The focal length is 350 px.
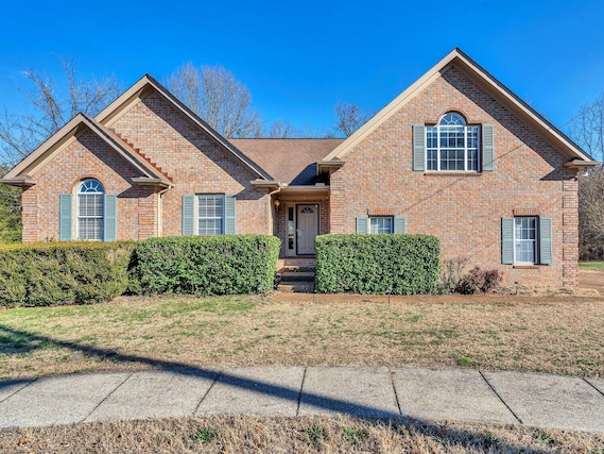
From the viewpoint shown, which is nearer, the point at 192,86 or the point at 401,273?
the point at 401,273

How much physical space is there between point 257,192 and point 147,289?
15.0ft

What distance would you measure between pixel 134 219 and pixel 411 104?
986cm

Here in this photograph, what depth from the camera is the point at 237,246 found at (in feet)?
31.6

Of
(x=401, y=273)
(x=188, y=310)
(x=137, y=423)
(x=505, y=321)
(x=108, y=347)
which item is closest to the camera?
(x=137, y=423)

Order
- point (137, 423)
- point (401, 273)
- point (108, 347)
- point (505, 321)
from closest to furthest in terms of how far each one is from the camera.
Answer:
point (137, 423)
point (108, 347)
point (505, 321)
point (401, 273)

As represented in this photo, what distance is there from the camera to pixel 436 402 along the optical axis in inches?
134

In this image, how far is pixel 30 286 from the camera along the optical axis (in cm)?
881

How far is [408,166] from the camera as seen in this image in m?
11.5

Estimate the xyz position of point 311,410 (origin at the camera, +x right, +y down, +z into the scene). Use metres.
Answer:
(0.09, 1.74, 3.30)

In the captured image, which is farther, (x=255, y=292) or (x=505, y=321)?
(x=255, y=292)

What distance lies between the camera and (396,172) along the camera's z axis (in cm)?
1159

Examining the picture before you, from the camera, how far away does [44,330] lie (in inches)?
257

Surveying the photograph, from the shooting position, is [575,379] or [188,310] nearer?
[575,379]

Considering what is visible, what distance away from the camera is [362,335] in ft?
18.9

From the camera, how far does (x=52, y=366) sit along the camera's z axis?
4653 mm

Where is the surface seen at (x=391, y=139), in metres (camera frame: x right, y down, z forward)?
(3.02, -2.94, 11.61)

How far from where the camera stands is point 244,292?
31.9 ft

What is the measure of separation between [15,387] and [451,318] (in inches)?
270

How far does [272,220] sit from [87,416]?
33.9 ft

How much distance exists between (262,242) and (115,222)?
16.9ft

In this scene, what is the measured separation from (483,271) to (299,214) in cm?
742

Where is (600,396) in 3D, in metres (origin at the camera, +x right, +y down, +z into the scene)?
(3.13, 1.77, 3.51)
